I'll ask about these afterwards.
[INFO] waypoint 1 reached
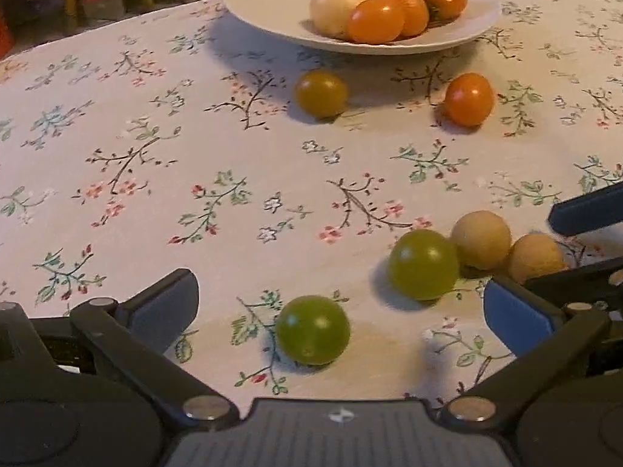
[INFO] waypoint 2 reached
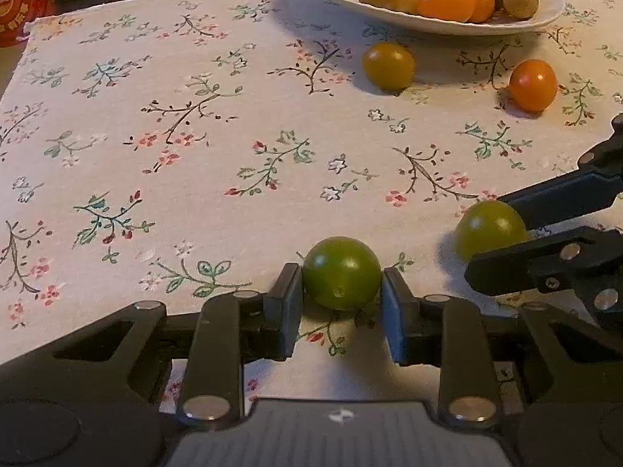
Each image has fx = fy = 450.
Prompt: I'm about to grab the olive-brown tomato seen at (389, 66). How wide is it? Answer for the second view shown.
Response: ~3 centimetres

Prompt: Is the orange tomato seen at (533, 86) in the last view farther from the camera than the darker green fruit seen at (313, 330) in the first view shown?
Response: yes

